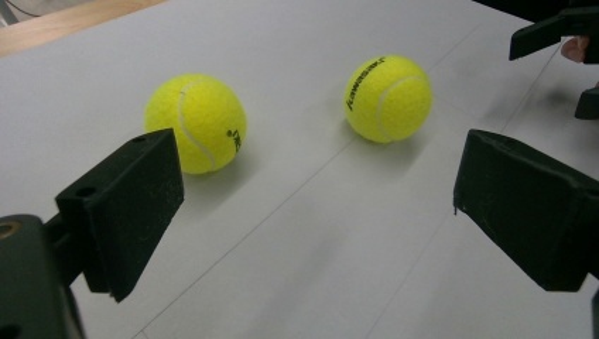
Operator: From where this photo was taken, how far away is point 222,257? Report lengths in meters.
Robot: Around 0.189 m.
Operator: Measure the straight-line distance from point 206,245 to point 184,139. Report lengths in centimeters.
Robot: The distance is about 6.7 cm.
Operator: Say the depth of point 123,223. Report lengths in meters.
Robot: Point 123,223 sits about 0.067 m away.
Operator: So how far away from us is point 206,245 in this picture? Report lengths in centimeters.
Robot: About 19.3 cm from the camera.
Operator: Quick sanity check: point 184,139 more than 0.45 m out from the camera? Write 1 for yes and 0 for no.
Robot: 0
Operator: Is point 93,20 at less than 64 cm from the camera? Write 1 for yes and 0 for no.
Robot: 1
